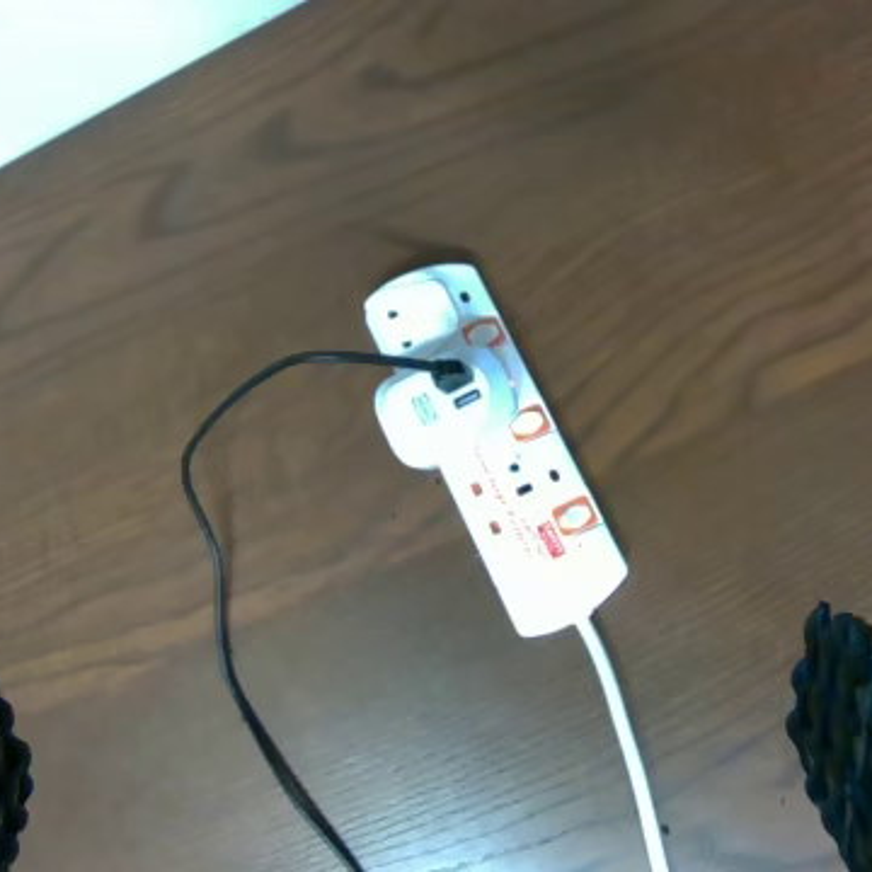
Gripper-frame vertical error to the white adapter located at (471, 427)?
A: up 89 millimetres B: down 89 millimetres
B: down 89 millimetres
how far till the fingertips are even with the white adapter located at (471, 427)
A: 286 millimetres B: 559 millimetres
A: 286 millimetres
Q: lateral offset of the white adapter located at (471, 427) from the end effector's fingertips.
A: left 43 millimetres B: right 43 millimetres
B: right 43 millimetres
